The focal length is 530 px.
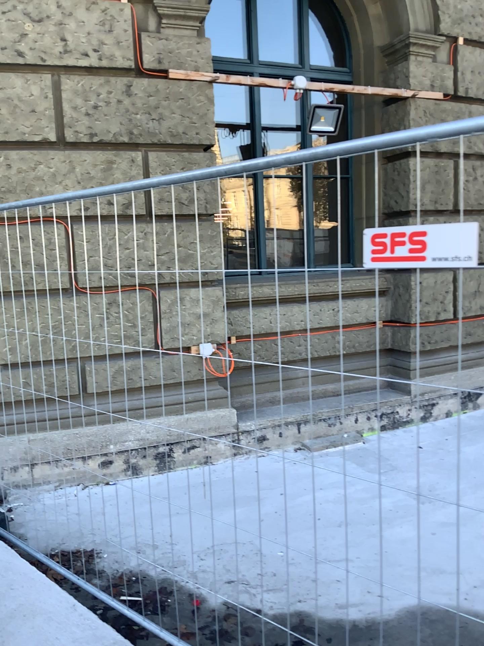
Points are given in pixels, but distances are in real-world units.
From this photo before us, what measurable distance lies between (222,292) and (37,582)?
1.58 meters

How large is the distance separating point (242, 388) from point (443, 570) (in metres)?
2.22

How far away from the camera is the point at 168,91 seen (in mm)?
3863

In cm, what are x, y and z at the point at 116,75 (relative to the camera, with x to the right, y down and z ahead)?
(-88, -170, 377)

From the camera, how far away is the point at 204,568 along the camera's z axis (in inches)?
115

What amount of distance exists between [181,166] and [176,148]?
0.13 meters

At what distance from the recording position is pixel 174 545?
3.12 metres

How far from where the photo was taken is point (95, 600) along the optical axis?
2559 mm

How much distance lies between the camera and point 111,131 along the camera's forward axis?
3.81 m

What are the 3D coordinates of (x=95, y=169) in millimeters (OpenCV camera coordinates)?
(-1036, -1047, 3803)

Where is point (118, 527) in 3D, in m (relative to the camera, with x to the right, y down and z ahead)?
(-0.76, 1.31, 3.30)

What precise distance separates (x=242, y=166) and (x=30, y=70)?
2781 mm

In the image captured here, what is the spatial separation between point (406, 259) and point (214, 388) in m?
3.10

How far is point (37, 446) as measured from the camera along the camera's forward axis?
12.5 ft

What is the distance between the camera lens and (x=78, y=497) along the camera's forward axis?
354 cm

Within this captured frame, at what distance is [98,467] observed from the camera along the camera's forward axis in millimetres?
3926

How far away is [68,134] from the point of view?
12.3 ft
